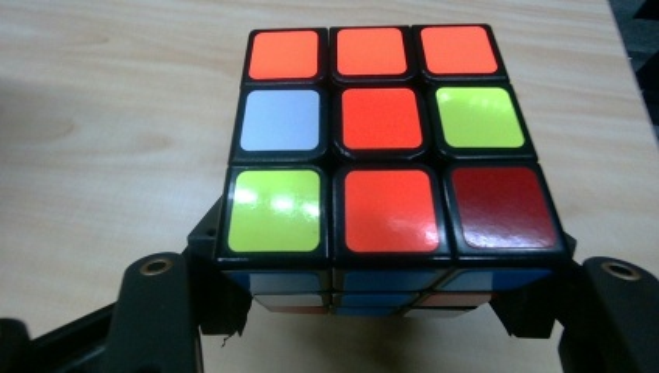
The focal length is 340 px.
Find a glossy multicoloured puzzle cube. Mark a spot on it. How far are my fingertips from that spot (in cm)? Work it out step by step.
Where the fingertips would meet: pixel (355, 205), depth ≈ 11.2 cm
Glossy multicoloured puzzle cube: pixel (381, 148), depth ≈ 6.4 cm
Ahead = object depth - fingertip depth = 6.4 - 11.2 = -4.8 cm
Right of the fingertips ≈ 0.1 cm
Down from the fingertips ≈ -1.4 cm
Total distance = √(ahead² + right² + down²) = √((-4.8)² + 0.1² + (-1.4)²) = 5.0 cm
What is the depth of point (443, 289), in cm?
6.7
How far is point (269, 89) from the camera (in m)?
0.071
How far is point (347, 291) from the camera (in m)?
0.068
